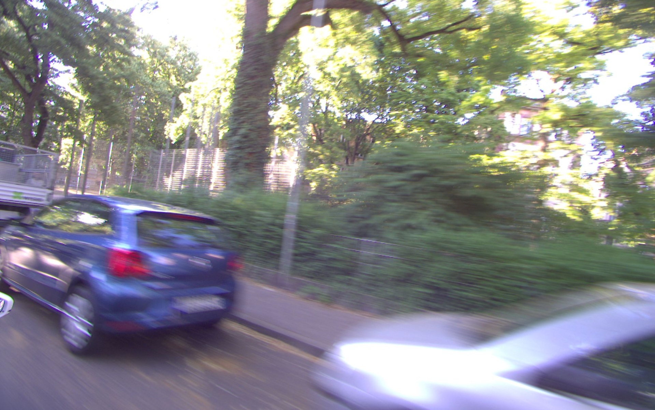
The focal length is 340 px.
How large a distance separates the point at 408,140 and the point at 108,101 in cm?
1269

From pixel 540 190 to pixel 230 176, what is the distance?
6.89 metres

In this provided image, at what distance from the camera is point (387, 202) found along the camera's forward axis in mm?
6709

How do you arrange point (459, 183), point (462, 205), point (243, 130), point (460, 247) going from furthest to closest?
point (243, 130) > point (462, 205) > point (459, 183) > point (460, 247)

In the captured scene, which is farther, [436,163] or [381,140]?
[381,140]

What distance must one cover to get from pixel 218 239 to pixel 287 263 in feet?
8.47

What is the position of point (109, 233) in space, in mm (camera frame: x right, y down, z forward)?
(-2141, 184, 3282)

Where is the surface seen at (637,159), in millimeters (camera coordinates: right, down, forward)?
(5841, -990, 6371)

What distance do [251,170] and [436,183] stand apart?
18.9 feet

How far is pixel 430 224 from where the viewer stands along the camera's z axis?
19.0ft

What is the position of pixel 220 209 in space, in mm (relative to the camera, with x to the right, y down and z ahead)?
(-2523, -112, 7866)

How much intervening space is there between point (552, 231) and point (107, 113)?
639 inches

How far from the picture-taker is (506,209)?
20.0ft

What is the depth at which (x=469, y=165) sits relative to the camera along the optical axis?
632 cm

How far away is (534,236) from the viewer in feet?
20.0

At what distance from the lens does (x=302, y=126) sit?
6610 mm

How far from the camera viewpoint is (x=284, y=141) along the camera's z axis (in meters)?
27.1

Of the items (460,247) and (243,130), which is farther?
(243,130)

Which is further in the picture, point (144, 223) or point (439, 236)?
point (439, 236)

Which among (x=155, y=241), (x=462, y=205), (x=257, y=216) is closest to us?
(x=155, y=241)

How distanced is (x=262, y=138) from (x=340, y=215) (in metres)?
4.03

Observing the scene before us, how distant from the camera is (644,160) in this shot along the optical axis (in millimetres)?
6223

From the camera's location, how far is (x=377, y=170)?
7404 millimetres
